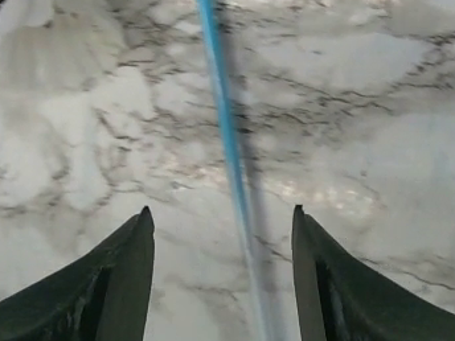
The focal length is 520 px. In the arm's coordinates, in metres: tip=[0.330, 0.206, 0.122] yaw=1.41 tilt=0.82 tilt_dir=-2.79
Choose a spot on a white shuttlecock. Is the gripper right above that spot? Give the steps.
White shuttlecock: at (61, 38)
Spot straight below the gripper: (334, 161)
Gap right in the picture: about -0.123 m
Gap up in the picture: about 0.058 m
Picture right, in the arm's axes = (cos(yaw), sin(yaw)) = (cos(1.41), sin(1.41)) = (0.160, 0.987)
Picture up, in the arm's axes = (-sin(yaw), cos(yaw)) = (-0.987, 0.160)
Move = gap right * picture right + gap up * picture up = -0.123 * (0.160, 0.987) + 0.058 * (-0.987, 0.160) = (-0.077, -0.112) m
Goal = tip + move = (0.330, 0.206) + (-0.077, -0.112) = (0.253, 0.094) m
Length of the move = sqrt((-0.077)^2 + (-0.112)^2) = 0.136 m
Lined up (within 0.02 m)? 0.136 >= 0.02, so no
